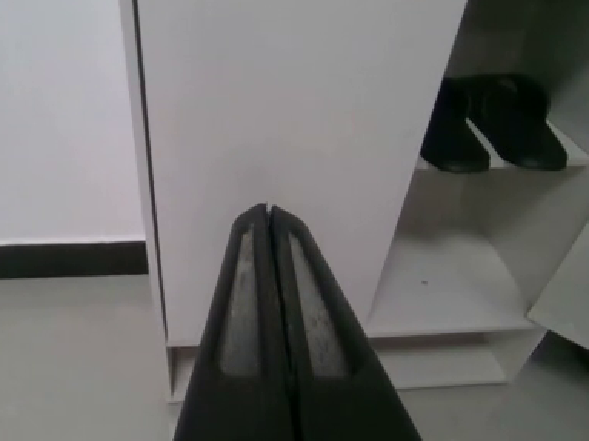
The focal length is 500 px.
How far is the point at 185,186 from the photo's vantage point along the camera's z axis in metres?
0.385

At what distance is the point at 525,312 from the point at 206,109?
0.422m

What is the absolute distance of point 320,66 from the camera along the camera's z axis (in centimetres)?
35.2

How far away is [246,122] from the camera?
0.364m

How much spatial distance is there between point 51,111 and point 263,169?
0.310m

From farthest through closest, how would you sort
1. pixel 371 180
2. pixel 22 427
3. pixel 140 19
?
pixel 22 427 → pixel 371 180 → pixel 140 19

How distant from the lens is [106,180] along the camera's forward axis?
613 mm

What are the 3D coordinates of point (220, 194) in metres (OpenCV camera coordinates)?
(-0.060, -0.021, 0.398)

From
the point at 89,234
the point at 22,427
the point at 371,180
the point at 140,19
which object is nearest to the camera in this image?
the point at 140,19

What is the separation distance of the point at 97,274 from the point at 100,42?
32.5 centimetres

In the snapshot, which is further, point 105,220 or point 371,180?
point 105,220

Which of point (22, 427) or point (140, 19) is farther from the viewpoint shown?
point (22, 427)

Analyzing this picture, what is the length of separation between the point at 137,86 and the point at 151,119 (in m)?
0.025

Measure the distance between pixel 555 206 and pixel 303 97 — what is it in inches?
12.51

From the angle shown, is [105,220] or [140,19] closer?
[140,19]

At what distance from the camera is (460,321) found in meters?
0.563

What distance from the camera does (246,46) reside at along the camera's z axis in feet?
1.088

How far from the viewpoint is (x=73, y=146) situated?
57.9cm

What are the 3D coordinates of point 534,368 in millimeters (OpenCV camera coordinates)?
(315, 197, 699)

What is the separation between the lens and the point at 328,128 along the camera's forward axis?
0.382 m

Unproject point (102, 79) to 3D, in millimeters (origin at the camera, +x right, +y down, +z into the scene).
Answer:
(-214, -158, 540)

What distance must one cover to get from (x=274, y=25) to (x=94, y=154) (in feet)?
1.152

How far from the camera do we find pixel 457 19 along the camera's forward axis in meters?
0.351
